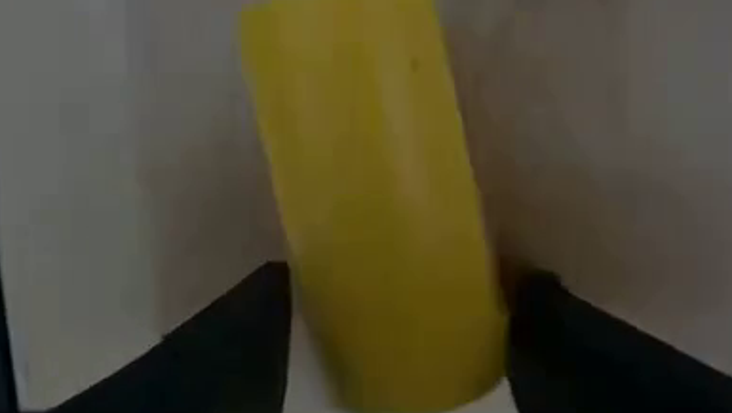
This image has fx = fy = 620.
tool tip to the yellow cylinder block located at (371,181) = 3 cm
